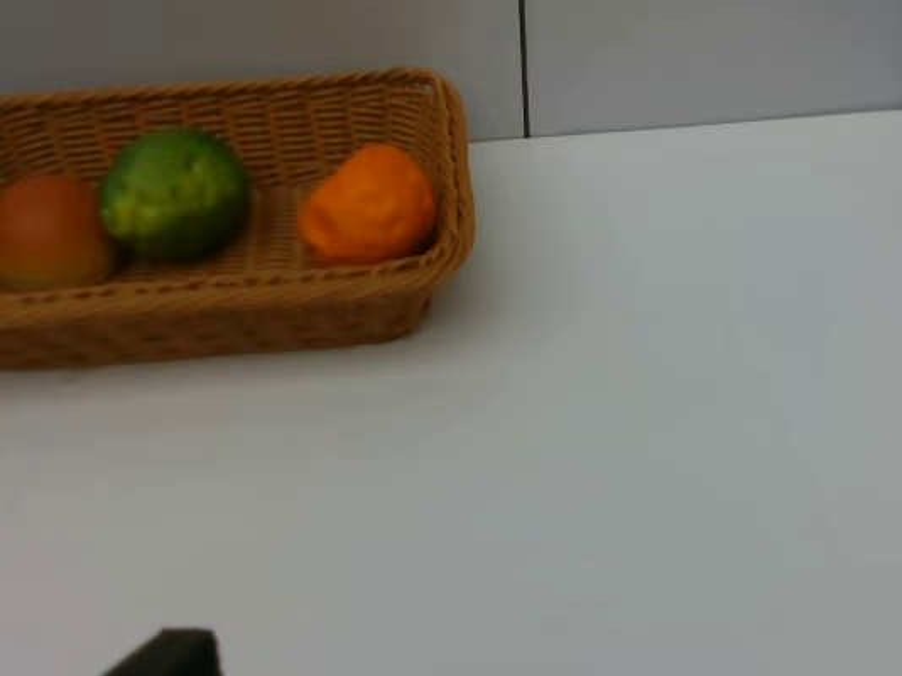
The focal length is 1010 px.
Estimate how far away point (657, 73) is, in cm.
67.6
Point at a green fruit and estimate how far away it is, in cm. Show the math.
Pixel: (174, 198)
Opposite edges: (174, 129), (174, 261)
Apparent span = 261 − 129 = 132 px
Physical span ≈ 7.2 cm
Depth = focal length × physical span ÷ apparent span = 1010 × 7.2 ÷ 132 = 55.1 cm
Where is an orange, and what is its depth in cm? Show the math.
Pixel: (369, 215)
Opposite edges: (321, 262), (421, 169)
Apparent span = √((421 − 321)² + (262 − 169)²) = 137 px
Physical span ≈ 7.2 cm
Depth = focal length × physical span ÷ apparent span = 1010 × 7.2 ÷ 137 = 53.1 cm
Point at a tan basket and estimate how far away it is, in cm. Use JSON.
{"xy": [260, 296], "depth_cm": 48.6}
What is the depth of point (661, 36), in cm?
65.7
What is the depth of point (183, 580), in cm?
45.3
